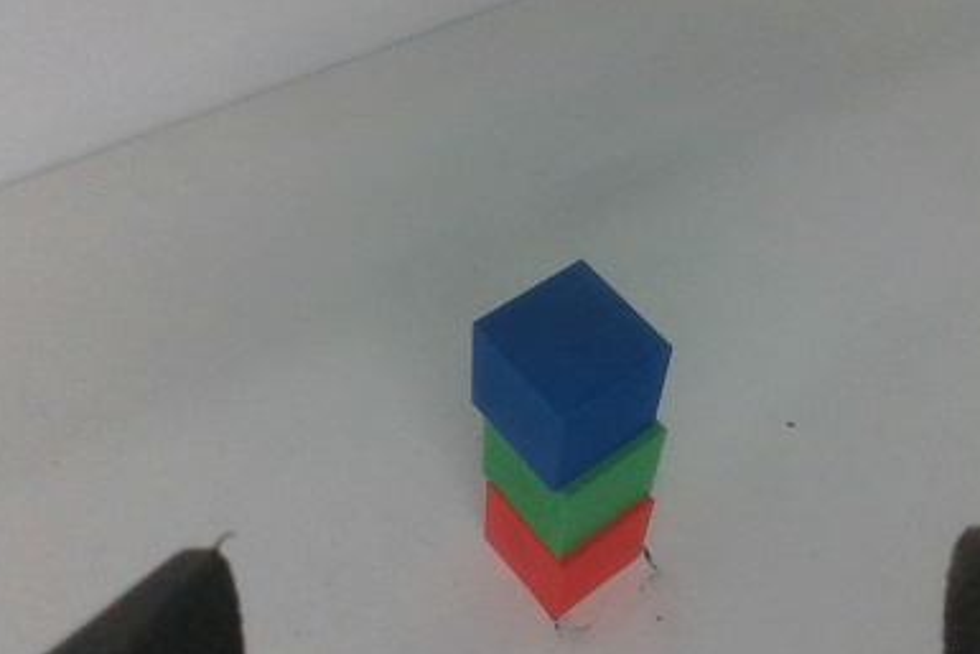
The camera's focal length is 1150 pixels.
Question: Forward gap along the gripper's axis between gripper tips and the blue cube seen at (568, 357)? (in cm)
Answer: 26.0 cm from the fingertips.

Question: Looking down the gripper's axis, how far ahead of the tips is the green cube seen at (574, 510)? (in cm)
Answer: Close to 27.1 cm.

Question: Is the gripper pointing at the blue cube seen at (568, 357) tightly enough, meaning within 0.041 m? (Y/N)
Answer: N.

